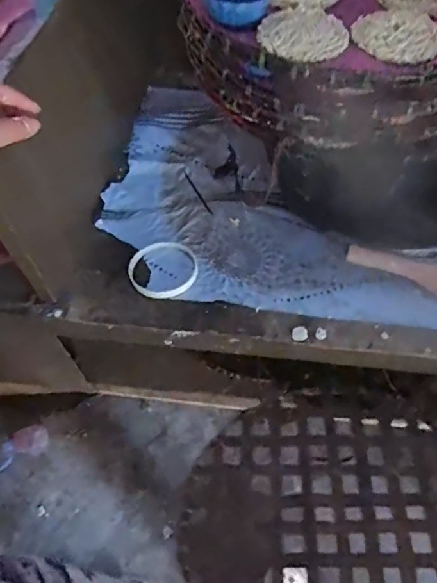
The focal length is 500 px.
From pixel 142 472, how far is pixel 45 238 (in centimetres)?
75.2

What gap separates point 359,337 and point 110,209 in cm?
40.8

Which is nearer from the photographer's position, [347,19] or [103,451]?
[347,19]

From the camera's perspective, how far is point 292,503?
0.601 meters

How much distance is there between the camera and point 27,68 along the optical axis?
588 millimetres

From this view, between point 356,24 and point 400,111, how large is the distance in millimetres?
92

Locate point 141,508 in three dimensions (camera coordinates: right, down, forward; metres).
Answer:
(-0.183, 0.534, 1.244)

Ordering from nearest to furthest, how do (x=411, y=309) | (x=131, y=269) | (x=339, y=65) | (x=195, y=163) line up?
(x=339, y=65) → (x=411, y=309) → (x=131, y=269) → (x=195, y=163)

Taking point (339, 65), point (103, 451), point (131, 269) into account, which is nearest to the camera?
point (339, 65)

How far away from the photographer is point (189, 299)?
2.204 ft

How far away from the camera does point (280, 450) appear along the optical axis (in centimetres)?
65.2

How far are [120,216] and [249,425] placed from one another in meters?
0.352

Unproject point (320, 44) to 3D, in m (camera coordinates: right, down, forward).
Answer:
(0.091, -0.215, 0.448)

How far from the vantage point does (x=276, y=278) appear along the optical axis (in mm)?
682

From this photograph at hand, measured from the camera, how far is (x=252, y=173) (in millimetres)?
792

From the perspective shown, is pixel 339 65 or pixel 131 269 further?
pixel 131 269

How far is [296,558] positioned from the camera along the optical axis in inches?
21.81

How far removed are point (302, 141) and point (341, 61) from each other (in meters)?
0.085

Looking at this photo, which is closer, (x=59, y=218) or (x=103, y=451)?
(x=59, y=218)

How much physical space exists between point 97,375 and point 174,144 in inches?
16.49

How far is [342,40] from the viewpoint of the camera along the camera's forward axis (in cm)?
45.2

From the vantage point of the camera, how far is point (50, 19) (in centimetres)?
62.3

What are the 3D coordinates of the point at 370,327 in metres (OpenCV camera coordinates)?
(0.192, 0.047, 0.615)
